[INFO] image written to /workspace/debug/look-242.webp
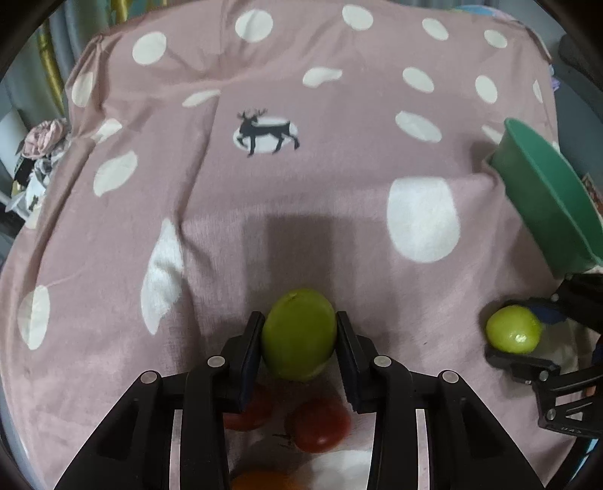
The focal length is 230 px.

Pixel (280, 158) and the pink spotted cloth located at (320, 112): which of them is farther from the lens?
the pink spotted cloth located at (320, 112)
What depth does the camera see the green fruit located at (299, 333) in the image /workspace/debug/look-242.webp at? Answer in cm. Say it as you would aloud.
ten centimetres
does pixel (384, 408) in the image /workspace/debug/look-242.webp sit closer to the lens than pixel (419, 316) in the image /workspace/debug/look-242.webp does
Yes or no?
yes
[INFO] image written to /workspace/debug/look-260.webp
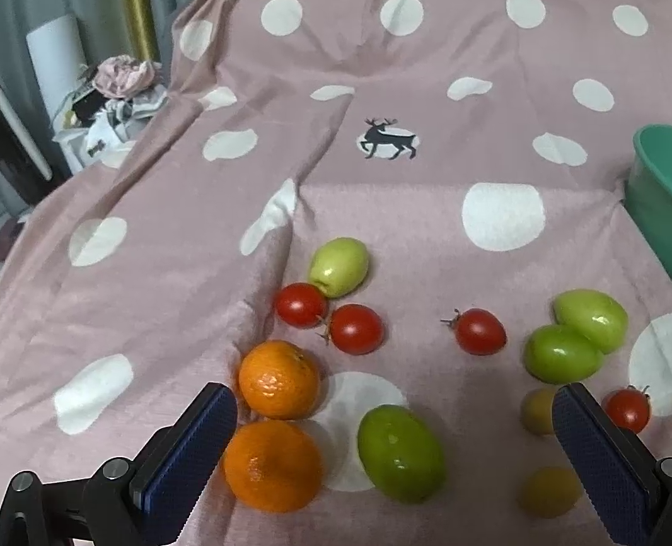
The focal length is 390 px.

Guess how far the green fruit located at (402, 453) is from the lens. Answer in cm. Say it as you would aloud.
fifteen centimetres
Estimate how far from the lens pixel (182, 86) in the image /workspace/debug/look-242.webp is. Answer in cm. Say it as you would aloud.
twenty-nine centimetres
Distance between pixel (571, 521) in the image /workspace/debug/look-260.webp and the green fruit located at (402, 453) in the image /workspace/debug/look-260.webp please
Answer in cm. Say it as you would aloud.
ten centimetres
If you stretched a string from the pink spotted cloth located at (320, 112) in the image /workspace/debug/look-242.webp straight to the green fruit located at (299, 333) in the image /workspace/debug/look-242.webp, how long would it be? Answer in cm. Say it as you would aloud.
twenty-five centimetres
